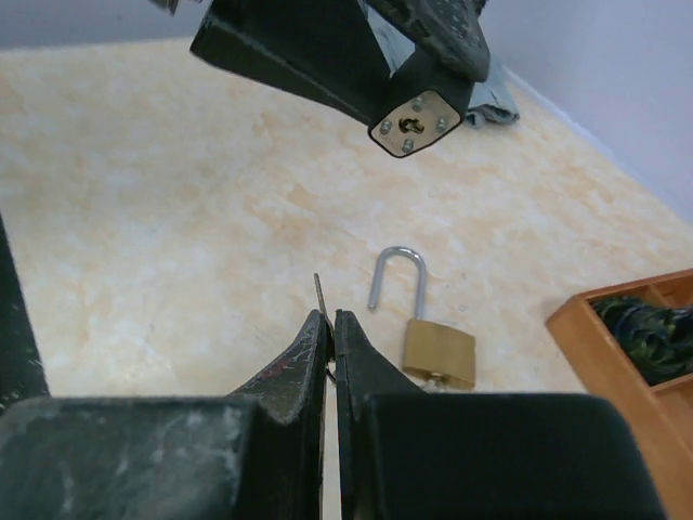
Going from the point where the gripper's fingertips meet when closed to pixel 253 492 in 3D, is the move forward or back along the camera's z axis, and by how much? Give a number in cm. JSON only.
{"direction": "back", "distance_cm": 11.7}

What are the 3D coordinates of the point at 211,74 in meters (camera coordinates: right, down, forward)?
(-0.168, -0.236, 0.526)

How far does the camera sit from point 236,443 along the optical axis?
32 mm

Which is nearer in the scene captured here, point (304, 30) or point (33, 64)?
point (304, 30)

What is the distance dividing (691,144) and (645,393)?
39.4 centimetres

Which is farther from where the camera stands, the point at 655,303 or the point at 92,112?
the point at 92,112

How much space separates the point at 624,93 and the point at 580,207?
0.196 m

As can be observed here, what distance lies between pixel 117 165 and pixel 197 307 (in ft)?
0.587

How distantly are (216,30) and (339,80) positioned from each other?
4.2cm

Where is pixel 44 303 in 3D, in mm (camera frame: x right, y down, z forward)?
(-218, 29, 304)

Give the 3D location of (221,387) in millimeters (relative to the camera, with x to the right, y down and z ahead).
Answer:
(-87, 86, 294)

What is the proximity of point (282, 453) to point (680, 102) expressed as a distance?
67.9 cm

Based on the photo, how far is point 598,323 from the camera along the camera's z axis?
0.338 meters

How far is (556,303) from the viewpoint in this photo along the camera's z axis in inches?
16.12

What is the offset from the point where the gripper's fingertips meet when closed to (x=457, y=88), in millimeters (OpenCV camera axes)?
(37, -73, -21)

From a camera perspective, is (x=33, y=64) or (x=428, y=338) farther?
(x=33, y=64)

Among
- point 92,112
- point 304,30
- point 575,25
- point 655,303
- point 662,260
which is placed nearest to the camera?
point 304,30

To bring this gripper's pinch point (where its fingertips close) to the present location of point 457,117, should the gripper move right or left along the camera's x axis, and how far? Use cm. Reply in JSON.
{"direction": "right", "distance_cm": 3.7}

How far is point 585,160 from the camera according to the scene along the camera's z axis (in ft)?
1.925

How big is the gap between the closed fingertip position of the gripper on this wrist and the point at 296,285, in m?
0.214

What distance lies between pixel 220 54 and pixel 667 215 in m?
0.618

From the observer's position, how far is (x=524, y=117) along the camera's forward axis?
627 mm

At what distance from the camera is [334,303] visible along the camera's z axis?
1.167 feet

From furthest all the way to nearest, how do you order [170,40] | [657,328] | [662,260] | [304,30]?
[170,40]
[662,260]
[657,328]
[304,30]

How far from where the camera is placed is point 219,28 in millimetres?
129

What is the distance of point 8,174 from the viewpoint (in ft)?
1.204

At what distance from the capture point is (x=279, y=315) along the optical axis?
339 mm
